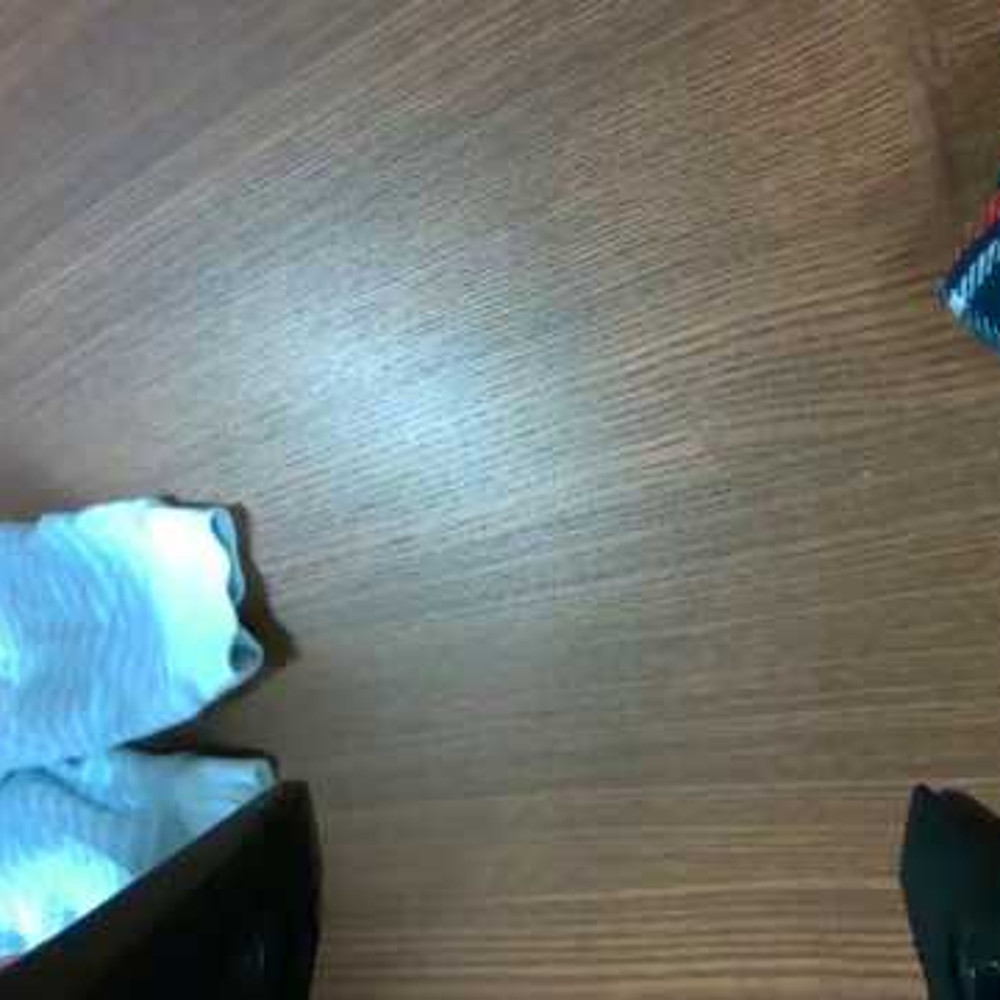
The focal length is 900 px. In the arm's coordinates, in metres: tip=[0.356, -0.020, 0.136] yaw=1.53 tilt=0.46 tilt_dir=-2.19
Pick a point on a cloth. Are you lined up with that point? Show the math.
Cloth: pixel (34, 640)
Spot straight below the gripper: (857, 537)
Error right in the image ≈ -0.297 m
Error up in the image ≈ -0.062 m
Image right, in the arm's axes = (cos(yaw), sin(yaw)) = (cos(1.53), sin(1.53)) = (0.041, 0.999)
Image up, in the arm's axes = (-sin(yaw), cos(yaw)) = (-0.999, 0.041)
Move = error right × image right + error up × image up = -0.297 × (0.041, 0.999) + (-0.062) × (-0.999, 0.041) = (0.050, -0.299) m
Goal = tip + move = (0.356, -0.020) + (0.050, -0.299) = (0.406, -0.319) m
Distance to move = √(0.050² + (-0.299)²) = 0.303 m
Lined up (within 0.02 m)? 0.303 ≥ 0.02, so no
